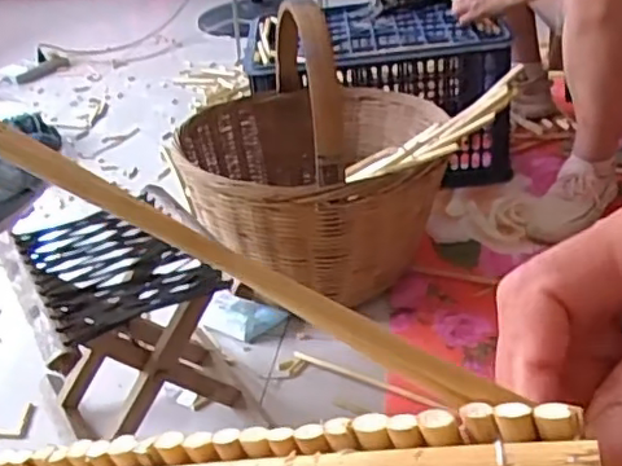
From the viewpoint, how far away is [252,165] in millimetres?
1268

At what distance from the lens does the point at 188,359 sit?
3.226 ft

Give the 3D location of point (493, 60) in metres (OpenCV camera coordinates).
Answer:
(0.324, -0.308, 1.310)

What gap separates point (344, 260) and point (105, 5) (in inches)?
71.31

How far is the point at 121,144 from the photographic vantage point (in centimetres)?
160.8

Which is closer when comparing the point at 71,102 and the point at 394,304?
the point at 394,304

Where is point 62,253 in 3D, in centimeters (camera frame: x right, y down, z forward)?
(-29.3, 2.4, 84.8)

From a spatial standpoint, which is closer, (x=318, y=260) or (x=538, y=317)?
(x=538, y=317)

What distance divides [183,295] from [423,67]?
73.3 cm

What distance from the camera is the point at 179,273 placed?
804 mm

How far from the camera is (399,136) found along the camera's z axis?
1241mm

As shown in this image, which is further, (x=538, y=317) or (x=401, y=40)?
(x=401, y=40)

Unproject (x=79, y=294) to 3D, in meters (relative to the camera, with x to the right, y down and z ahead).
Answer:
(-0.248, 0.066, 0.772)

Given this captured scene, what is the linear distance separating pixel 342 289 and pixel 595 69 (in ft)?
1.677

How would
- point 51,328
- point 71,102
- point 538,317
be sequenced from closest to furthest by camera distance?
point 538,317 → point 51,328 → point 71,102

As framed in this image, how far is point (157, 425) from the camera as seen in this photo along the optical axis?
954 millimetres

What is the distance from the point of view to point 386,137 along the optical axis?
4.084ft

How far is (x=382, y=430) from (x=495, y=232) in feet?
3.760

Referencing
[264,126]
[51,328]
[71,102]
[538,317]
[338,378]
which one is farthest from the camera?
[71,102]

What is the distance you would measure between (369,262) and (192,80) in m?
1.069

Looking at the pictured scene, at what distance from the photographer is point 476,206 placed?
4.382ft

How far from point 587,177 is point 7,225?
105.3cm

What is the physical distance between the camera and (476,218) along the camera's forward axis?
1.292m
